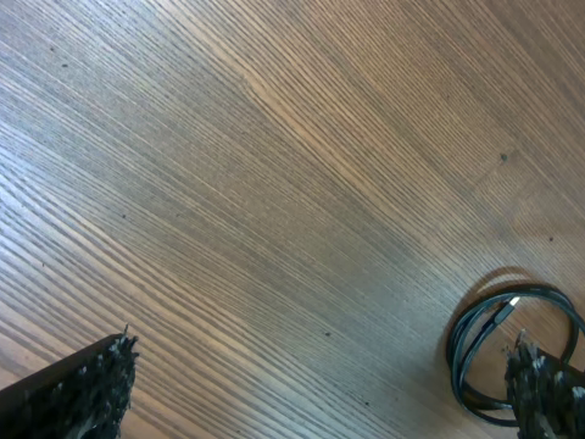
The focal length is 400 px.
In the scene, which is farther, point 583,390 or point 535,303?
point 535,303

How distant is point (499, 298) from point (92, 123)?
0.307 meters

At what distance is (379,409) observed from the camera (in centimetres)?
32.5

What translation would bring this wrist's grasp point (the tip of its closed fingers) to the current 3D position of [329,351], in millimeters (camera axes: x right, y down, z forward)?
(22, 67, 206)

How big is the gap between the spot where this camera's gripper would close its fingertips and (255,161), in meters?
0.173

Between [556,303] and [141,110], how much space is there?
32.6cm

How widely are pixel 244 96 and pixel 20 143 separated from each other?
129mm

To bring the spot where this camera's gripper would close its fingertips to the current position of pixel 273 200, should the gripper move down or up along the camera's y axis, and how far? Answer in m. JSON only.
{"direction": "up", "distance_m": 0.046}

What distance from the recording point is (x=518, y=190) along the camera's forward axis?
0.274 metres

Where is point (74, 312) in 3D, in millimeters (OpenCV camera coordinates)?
(-142, 61, 272)

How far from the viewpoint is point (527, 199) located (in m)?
0.277

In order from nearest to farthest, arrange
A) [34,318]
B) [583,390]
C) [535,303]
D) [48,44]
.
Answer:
[583,390]
[48,44]
[34,318]
[535,303]

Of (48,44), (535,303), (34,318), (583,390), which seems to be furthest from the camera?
(535,303)

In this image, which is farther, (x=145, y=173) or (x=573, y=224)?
(x=573, y=224)

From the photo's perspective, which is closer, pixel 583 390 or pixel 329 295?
pixel 583 390

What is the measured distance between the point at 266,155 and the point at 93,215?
11.2cm

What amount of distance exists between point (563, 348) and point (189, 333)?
1.034ft

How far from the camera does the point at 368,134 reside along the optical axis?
252 millimetres

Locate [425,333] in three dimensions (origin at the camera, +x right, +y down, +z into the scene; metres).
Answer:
(0.106, 0.091, 0.305)

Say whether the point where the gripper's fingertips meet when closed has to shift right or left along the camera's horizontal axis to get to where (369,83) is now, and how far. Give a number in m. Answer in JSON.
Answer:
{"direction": "right", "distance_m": 0.041}

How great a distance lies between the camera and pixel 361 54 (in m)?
0.236

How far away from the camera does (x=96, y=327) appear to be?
277 millimetres

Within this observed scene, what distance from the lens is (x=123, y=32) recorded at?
0.222 meters

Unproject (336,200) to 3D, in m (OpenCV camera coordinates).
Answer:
(0.030, -0.013, 0.263)

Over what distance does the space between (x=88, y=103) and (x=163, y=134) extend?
0.043 m

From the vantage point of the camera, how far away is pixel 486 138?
26.0 centimetres

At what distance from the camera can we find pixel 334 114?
0.246m
